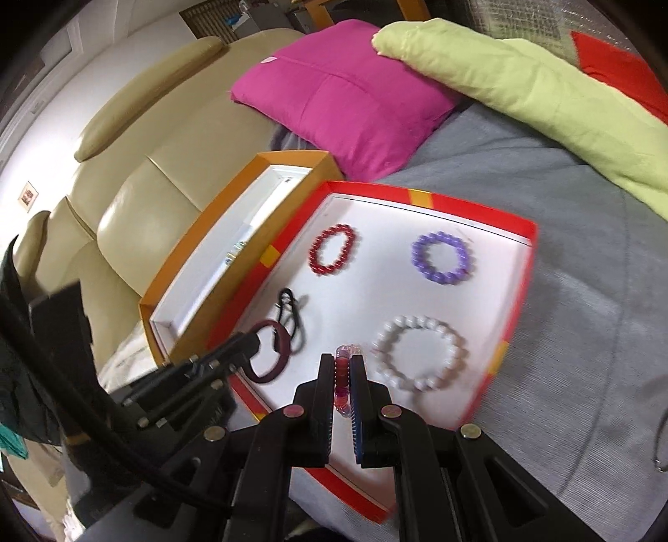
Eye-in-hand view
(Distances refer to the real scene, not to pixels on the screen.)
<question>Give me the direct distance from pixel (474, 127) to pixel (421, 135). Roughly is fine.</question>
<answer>9 centimetres</answer>
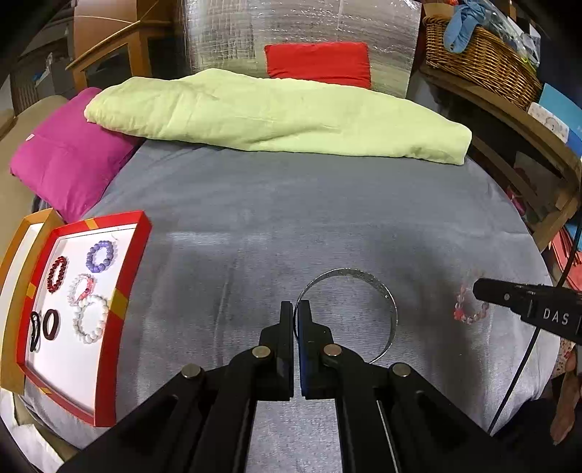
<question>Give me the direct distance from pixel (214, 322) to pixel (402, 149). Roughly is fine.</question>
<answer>45 centimetres</answer>
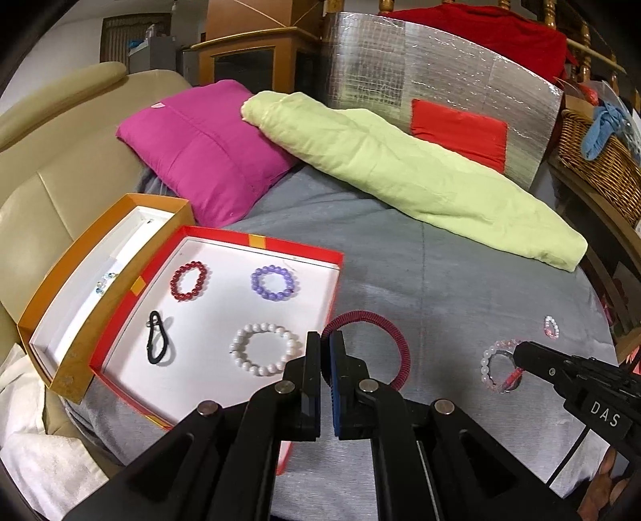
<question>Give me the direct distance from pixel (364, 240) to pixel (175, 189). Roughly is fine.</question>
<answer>36 centimetres</answer>
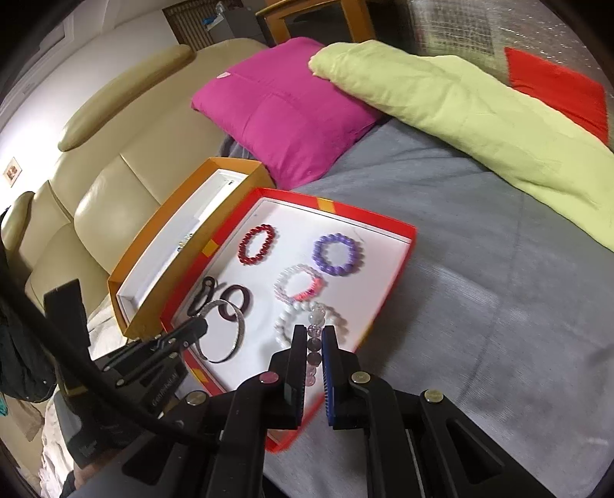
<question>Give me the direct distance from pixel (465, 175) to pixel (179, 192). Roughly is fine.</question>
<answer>55 centimetres</answer>
